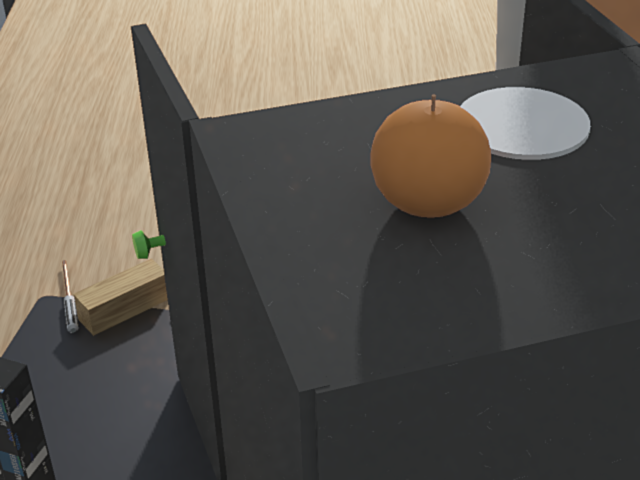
**Which has the larger depth value, the coaster located at (529, 122) or the spot at (203, 351)? Reply in plain English.**
Farther: the spot at (203, 351)

**Please identify which of the spot at (168, 351) and the spot at (499, 148) is nearest the camera. Reply in plain English.**
That's the spot at (499, 148).

**Depth of the block located at (121, 296) from the viewer? Reply in plain English.**
Estimated at 47.6 inches.

**Which one is less deep in the scene, the spot at (199, 395) or the spot at (72, 301)? Reply in plain English.**
The spot at (199, 395), by the look of it.

**Say which is more distant from the camera: the screwdriver located at (69, 304) or the spot at (527, 365). Reply in plain English.**
The screwdriver located at (69, 304) is the farther one.

**Checking: how far is the screwdriver located at (69, 304) from the block located at (121, 296)? Reply in plain English.**
2.8 inches or so.

